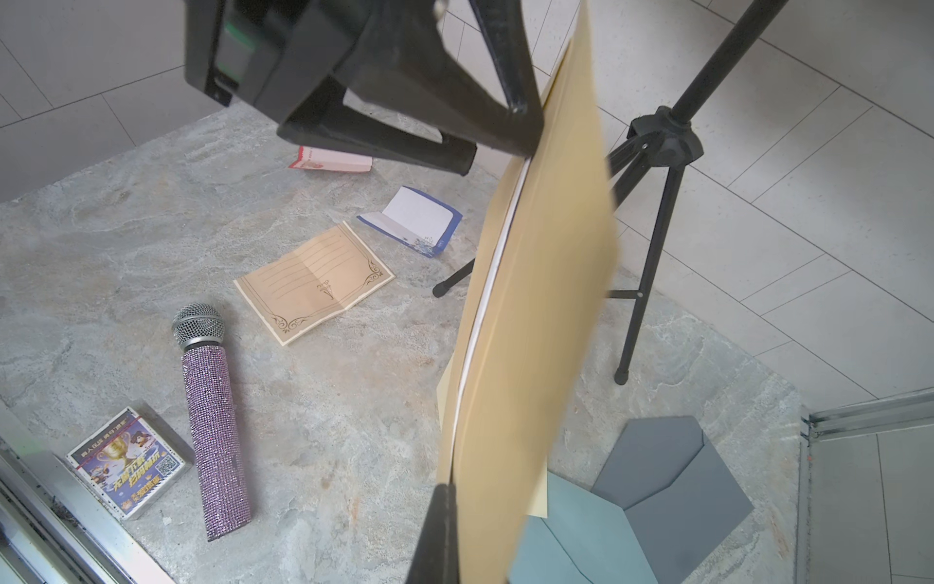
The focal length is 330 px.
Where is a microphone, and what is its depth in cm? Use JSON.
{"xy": [196, 323], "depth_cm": 37.4}
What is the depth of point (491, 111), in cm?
10.8
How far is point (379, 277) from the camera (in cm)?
50.7
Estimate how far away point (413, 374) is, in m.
0.449
